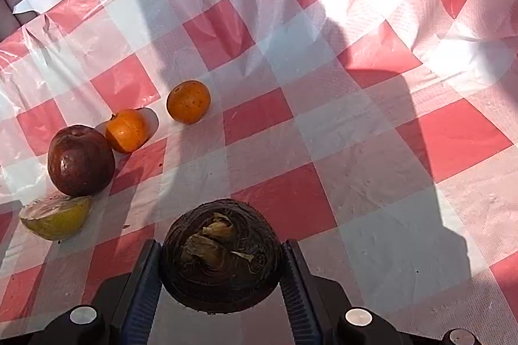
- How wide should I open the fingers to get around the dark wrinkled round fruit at 220,252 (meters)? Just the number.
= 0.039
- camera to the dark wrinkled round fruit at 220,252 distance pls
(in meters) Just the number.
= 0.106
- camera to the brown fruit at 80,158 distance pls
(in meters) Just the number.
= 0.284
